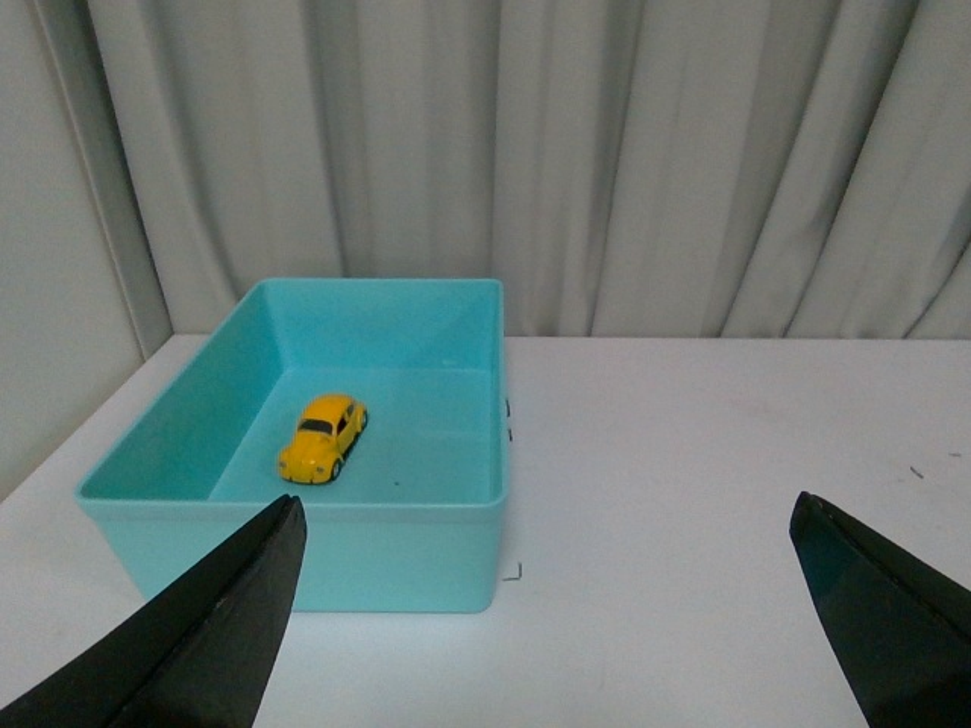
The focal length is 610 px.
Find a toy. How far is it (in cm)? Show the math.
Location: (323, 437)
Edge pixels: (297, 483), (345, 397)
Size in the image = √((345 - 297)² + (483 - 397)²) = 98 px
Physical size ≈ 7.8 cm
Depth = focal length × physical size / size in the image = 610 × 7.8 / 98 = 48.6 cm
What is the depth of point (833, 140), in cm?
56.6
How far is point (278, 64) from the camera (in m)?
0.521
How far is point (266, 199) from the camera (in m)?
0.583
